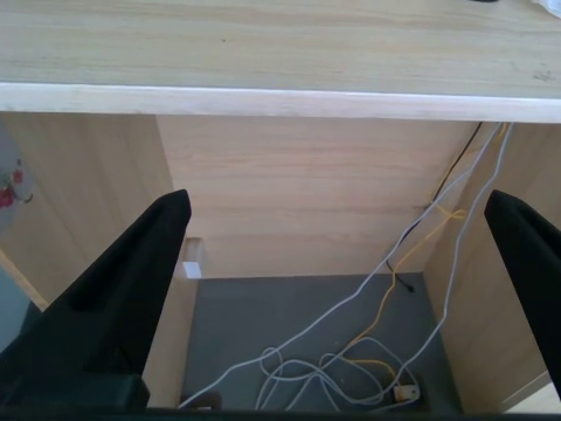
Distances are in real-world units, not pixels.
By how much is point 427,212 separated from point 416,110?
0.808m

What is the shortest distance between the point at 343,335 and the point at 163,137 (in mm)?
715

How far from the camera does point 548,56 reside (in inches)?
10.56

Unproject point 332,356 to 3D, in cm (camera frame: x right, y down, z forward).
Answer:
(14.3, 40.7, 105.6)

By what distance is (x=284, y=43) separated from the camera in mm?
267

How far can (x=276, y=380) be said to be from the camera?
40.11 inches

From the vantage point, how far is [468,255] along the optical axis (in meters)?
0.933

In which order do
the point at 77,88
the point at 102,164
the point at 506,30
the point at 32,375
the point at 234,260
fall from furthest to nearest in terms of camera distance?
the point at 234,260 → the point at 102,164 → the point at 506,30 → the point at 77,88 → the point at 32,375

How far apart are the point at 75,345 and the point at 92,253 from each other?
54.0 cm

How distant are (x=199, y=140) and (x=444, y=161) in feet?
1.815

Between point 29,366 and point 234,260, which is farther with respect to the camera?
point 234,260

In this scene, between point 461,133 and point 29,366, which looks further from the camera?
point 461,133

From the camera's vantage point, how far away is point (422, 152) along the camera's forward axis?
0.856m

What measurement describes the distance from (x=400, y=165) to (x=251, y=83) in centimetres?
71.2

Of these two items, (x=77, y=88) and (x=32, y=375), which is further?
(x=77, y=88)

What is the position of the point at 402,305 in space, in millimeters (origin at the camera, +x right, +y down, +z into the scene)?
(369, 293, 1144)

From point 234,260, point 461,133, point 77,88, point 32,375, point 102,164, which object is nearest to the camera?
point 32,375

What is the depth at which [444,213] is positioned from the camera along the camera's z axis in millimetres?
999

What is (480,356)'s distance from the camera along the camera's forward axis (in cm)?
88.5

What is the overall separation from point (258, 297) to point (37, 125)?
84.5 cm

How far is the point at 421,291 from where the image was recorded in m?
1.170

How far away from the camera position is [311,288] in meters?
1.185

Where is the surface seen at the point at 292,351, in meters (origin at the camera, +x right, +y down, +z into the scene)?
(0.033, 0.394, 1.064)
